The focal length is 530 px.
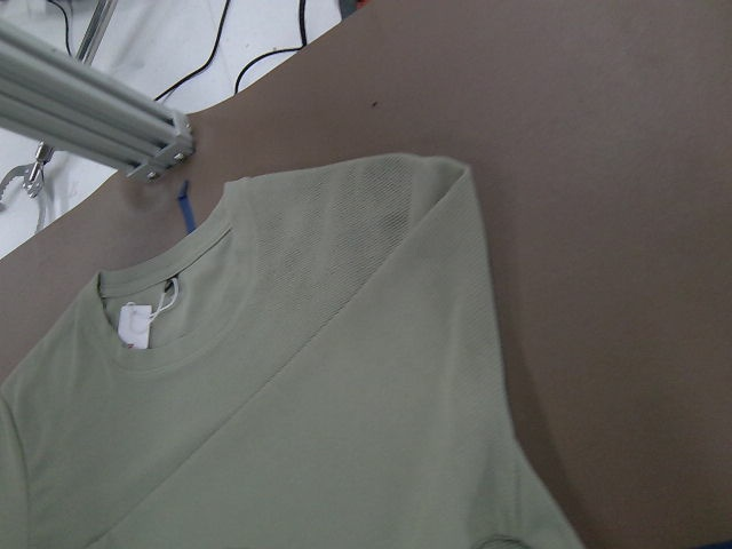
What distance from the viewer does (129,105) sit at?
0.394 m

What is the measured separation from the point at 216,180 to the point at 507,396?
11.28 inches

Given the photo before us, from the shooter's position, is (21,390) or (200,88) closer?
(21,390)

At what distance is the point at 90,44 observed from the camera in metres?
0.649

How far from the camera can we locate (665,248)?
0.286m

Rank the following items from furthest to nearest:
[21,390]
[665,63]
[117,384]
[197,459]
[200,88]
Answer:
1. [200,88]
2. [21,390]
3. [117,384]
4. [197,459]
5. [665,63]

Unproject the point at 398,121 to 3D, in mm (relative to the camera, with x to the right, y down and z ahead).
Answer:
(22, -106, 372)

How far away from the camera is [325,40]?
0.411m

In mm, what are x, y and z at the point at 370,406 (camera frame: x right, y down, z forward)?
(2, 88, 349)

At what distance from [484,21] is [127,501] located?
458mm

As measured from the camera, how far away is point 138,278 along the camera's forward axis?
0.466m

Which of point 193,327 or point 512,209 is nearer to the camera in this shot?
point 512,209

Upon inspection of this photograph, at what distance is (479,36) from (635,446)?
269 mm

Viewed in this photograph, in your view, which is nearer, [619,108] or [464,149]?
[619,108]

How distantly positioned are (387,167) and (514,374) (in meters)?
0.163

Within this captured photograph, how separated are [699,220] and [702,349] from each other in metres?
0.068

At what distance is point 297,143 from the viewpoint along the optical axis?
1.340 feet

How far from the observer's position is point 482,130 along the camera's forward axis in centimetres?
34.3

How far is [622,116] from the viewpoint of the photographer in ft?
1.002

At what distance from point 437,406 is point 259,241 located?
0.186 metres

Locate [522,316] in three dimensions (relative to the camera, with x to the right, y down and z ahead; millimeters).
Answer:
(92, 26, 315)

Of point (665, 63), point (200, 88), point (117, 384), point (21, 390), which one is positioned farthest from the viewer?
point (200, 88)

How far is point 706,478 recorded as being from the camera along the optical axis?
264 millimetres
